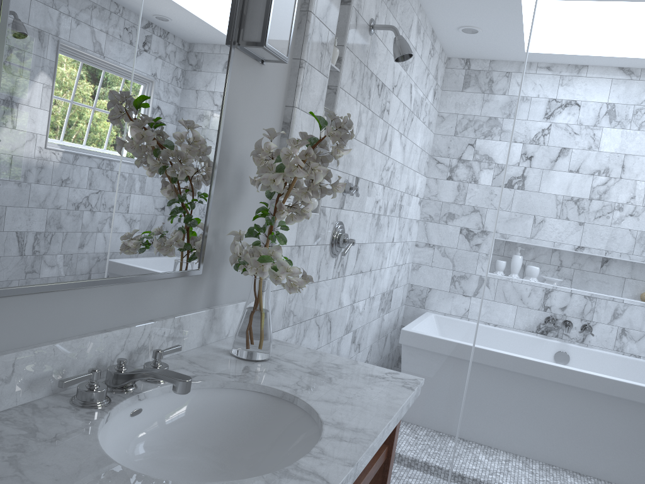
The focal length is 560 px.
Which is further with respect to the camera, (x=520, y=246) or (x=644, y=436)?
(x=520, y=246)

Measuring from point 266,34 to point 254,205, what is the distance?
54 cm

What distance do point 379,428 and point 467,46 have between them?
6.19 m

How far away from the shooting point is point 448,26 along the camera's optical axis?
6.43 metres

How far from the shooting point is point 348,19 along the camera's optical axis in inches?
225

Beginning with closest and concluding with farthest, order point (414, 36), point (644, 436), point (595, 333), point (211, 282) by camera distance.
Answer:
point (211, 282) → point (644, 436) → point (595, 333) → point (414, 36)

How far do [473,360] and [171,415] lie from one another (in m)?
3.83

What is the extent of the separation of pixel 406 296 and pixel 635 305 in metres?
2.16

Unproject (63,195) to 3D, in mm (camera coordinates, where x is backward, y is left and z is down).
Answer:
(-1075, 499, -89)

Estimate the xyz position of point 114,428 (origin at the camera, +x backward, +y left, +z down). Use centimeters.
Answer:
(-116, 43, 38)

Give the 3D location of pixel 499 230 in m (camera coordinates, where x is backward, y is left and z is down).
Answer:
(-5.86, -1.85, -0.12)

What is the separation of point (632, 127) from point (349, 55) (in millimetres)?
3026

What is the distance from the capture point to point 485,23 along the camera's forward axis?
6190mm

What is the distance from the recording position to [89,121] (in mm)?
1101

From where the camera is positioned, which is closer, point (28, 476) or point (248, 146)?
point (28, 476)

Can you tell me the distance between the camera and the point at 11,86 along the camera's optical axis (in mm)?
933

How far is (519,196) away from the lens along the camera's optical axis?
5.93 m

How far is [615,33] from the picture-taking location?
603 centimetres

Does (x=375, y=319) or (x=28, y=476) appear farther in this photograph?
(x=375, y=319)

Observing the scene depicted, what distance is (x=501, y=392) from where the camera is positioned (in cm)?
456

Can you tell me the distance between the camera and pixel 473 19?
621 centimetres

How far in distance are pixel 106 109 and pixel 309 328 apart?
366 cm

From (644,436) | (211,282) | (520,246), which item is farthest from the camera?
(520,246)
